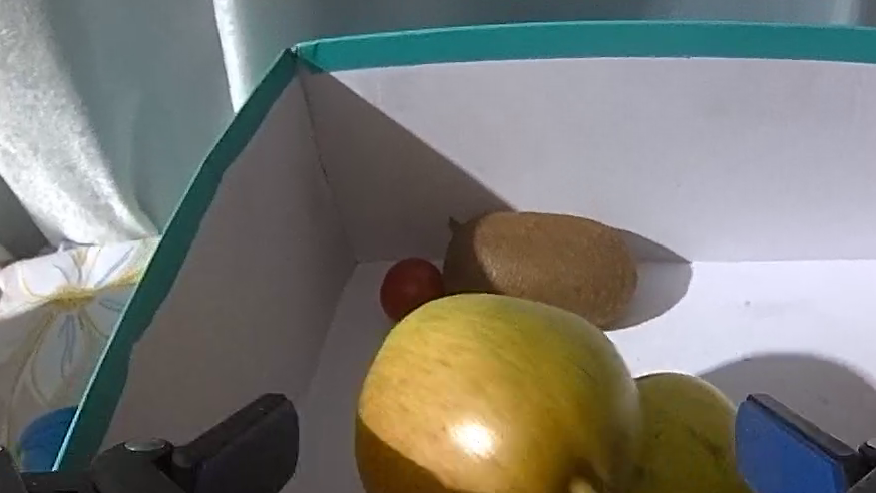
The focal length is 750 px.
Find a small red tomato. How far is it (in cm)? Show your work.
Position in the image: (413, 280)
Opposite edges: (379, 301), (437, 268)
Span in pixels = sqrt((437 - 379)^2 + (301 - 268)^2) = 67 px
True span: about 2.6 cm
Distance = focal length * true span / span in pixels = 750 * 2.6 / 67 = 29.1 cm
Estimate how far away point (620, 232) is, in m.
0.294
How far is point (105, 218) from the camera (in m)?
0.328
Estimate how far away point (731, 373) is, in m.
0.262
